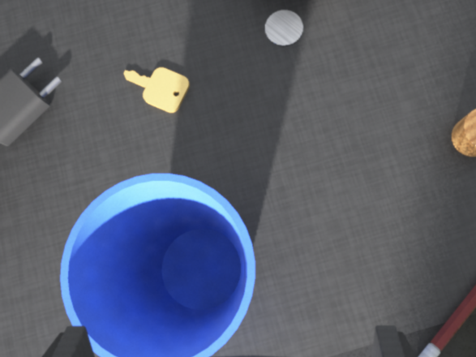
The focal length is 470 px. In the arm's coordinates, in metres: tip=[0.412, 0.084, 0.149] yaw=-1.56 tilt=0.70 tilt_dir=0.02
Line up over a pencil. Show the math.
Pencil: at (469, 303)
Where the gripper would land if lowered straight down: (261, 299)
Error right in the image ≈ 0.118 m
Error up in the image ≈ -0.003 m
Image right, in the arm's axes = (cos(yaw), sin(yaw)) = (cos(-1.56), sin(-1.56)) = (0.011, -1.000)
Image up, in the arm's axes = (-sin(yaw), cos(yaw)) = (1.000, 0.011)
Move = error right × image right + error up × image up = 0.118 × (0.011, -1.000) + (-0.003) × (1.000, 0.011) = (-0.002, -0.118) m
New position = tip + move = (0.412, 0.084) + (-0.002, -0.118) = (0.410, -0.034) m
Distance to move = √((-0.002)² + (-0.118)²) = 0.118 m
Lined up to begin with (within 0.02 m)? 0.118 ≥ 0.02, so no
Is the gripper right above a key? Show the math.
Key: at (161, 88)
Where the gripper would land if lowered straight down: (261, 299)
Error right in the image ≈ -0.064 m
Error up in the image ≈ 0.133 m
Image right, in the arm's axes = (cos(yaw), sin(yaw)) = (cos(-1.56), sin(-1.56)) = (0.011, -1.000)
Image up, in the arm's axes = (-sin(yaw), cos(yaw)) = (1.000, 0.011)
Move = error right × image right + error up × image up = -0.064 × (0.011, -1.000) + 0.133 × (1.000, 0.011) = (0.132, 0.065) m
New position = tip + move = (0.412, 0.084) + (0.132, 0.065) = (0.544, 0.149) m
Distance to move = √(0.132² + 0.065²) = 0.147 m
Lined up (within 0.02 m)? 0.147 ≥ 0.02, so no
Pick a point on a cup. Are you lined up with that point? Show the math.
Cup: at (158, 273)
Where the gripper would land if lowered straight down: (261, 299)
Error right in the image ≈ -0.061 m
Error up in the image ≈ 0.016 m
Image right, in the arm's axes = (cos(yaw), sin(yaw)) = (cos(-1.56), sin(-1.56)) = (0.011, -1.000)
Image up, in the arm's axes = (-sin(yaw), cos(yaw)) = (1.000, 0.011)
Move = error right × image right + error up × image up = -0.061 × (0.011, -1.000) + 0.016 × (1.000, 0.011) = (0.015, 0.061) m
New position = tip + move = (0.412, 0.084) + (0.015, 0.061) = (0.427, 0.145) m
Distance to move = √(0.015² + 0.061²) = 0.063 m
Lined up (within 0.02 m)? 0.063 ≥ 0.02, so no
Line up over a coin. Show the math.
Coin: at (284, 27)
Where the gripper would land if lowered straight down: (261, 299)
Error right in the image ≈ 0.016 m
Error up in the image ≈ 0.172 m
Image right, in the arm's axes = (cos(yaw), sin(yaw)) = (cos(-1.56), sin(-1.56)) = (0.011, -1.000)
Image up, in the arm's axes = (-sin(yaw), cos(yaw)) = (1.000, 0.011)
Move = error right × image right + error up × image up = 0.016 × (0.011, -1.000) + 0.172 × (1.000, 0.011) = (0.172, -0.014) m
New position = tip + move = (0.412, 0.084) + (0.172, -0.014) = (0.584, 0.070) m
Distance to move = √(0.172² + (-0.014)²) = 0.173 m
Lined up to begin with (within 0.02 m)? 0.173 ≥ 0.02, so no
